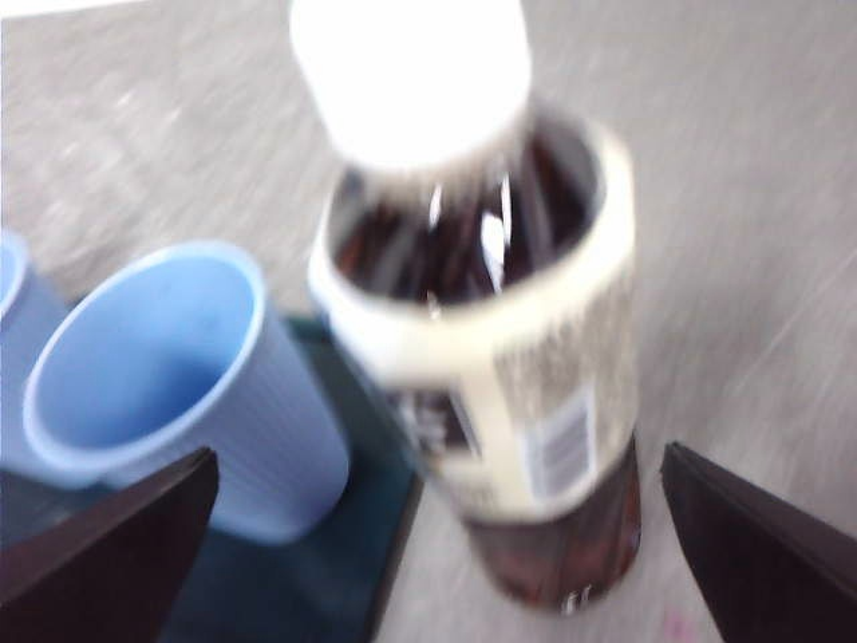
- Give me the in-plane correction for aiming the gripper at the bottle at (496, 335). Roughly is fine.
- The move is 0.01 m to the right and 0.04 m up.
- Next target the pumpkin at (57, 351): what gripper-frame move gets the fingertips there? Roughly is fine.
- I can't find the pumpkin in this picture.
